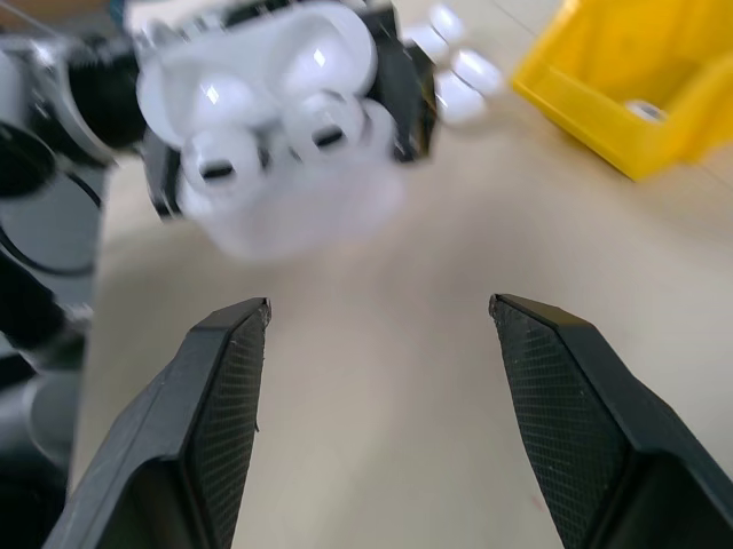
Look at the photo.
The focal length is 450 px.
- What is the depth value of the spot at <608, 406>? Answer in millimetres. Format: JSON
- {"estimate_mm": 61}
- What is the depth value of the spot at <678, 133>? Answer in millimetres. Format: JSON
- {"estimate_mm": 251}
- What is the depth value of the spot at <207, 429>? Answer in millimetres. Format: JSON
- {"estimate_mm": 63}
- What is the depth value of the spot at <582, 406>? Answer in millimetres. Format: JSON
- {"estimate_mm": 65}
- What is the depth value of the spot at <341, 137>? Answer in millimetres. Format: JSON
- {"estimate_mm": 111}
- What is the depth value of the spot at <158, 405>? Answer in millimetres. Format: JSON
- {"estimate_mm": 62}
